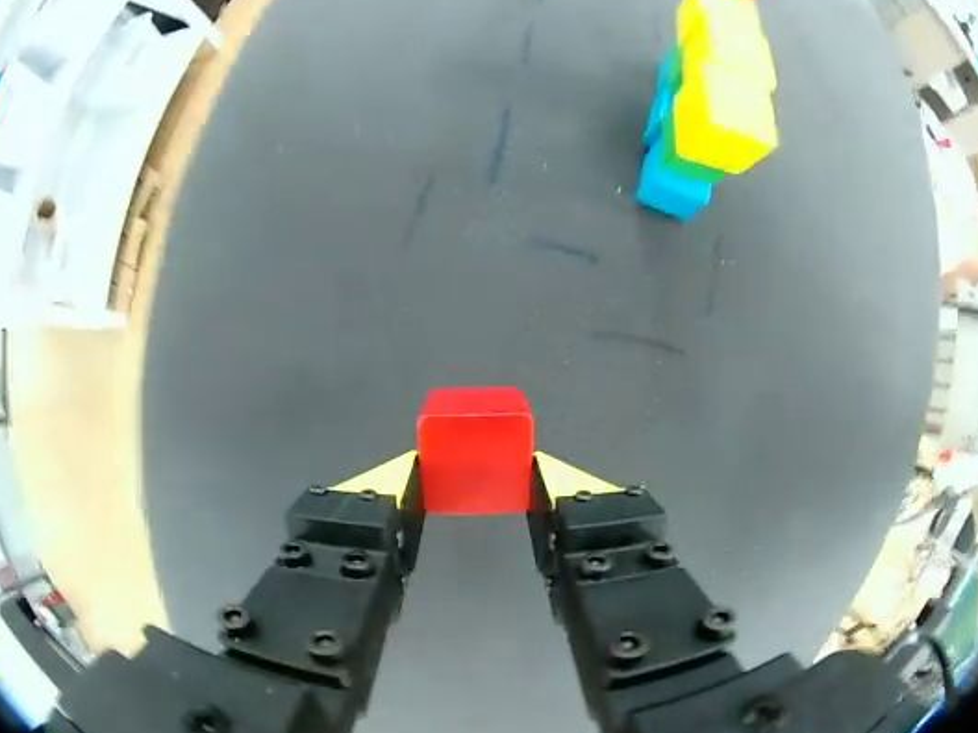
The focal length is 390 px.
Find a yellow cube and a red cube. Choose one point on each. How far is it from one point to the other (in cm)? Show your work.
Yellow cube: pixel (723, 115), depth ≈ 10.1 cm
Red cube: pixel (476, 432), depth ≈ 9.9 cm
Offset in the image plane ≈ 13.0 cm
Depth offset = 10.1 − 9.9 = 0.2 cm
Distance = √(offset in the image plane² + depth offset²) = √(13.0² + 0.2²) = 13.0 cm
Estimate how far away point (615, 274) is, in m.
0.19
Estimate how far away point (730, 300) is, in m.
0.19
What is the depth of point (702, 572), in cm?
17.8
